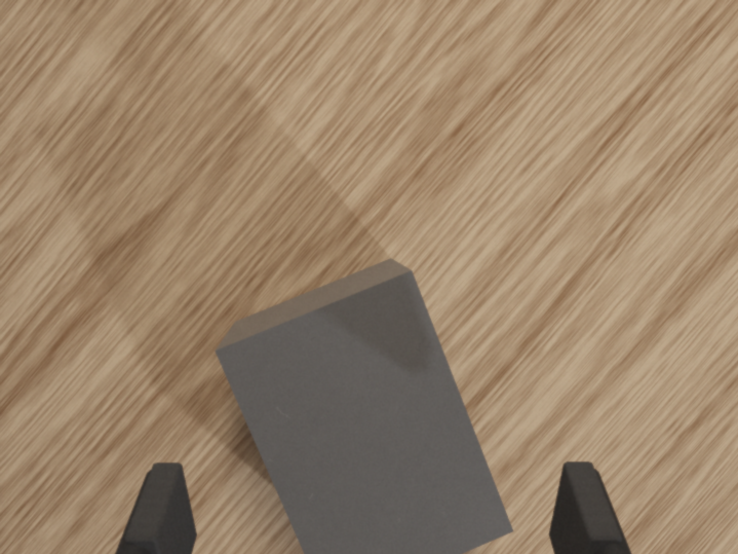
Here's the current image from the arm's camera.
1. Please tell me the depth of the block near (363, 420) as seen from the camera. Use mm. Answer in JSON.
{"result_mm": 159}
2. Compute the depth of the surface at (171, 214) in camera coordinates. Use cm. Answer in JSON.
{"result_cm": 19}
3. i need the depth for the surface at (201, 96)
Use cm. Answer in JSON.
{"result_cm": 19}
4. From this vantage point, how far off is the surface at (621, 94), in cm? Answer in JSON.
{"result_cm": 20}
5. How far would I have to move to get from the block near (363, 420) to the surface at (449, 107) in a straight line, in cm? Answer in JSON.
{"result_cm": 10}
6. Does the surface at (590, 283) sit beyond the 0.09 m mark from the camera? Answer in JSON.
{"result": true}
